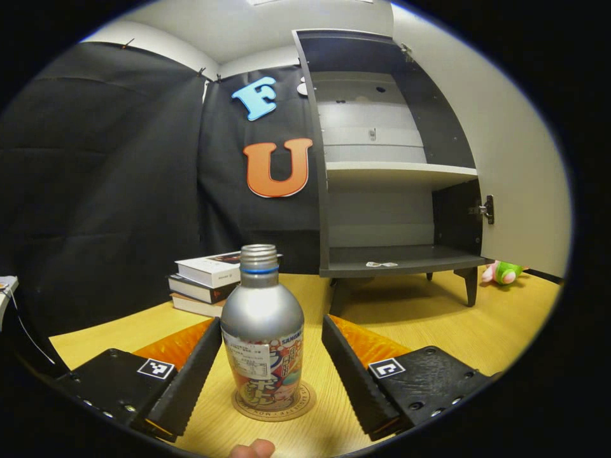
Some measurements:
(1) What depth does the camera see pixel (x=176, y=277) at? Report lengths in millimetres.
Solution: 402
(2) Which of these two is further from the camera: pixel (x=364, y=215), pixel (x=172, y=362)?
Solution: pixel (x=364, y=215)
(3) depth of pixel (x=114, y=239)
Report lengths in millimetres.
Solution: 507
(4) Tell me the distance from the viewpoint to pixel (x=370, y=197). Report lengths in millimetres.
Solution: 560
